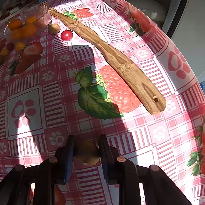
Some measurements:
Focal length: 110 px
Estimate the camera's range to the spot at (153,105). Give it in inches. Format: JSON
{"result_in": 5.3}
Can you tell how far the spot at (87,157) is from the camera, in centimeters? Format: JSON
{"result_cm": 9.9}
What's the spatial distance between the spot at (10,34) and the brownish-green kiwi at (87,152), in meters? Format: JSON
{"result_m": 0.285}
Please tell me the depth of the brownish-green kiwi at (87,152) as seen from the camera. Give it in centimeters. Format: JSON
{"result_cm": 10.0}
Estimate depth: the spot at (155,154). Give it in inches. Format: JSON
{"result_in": 4.8}
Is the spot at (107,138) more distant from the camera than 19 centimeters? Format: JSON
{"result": false}
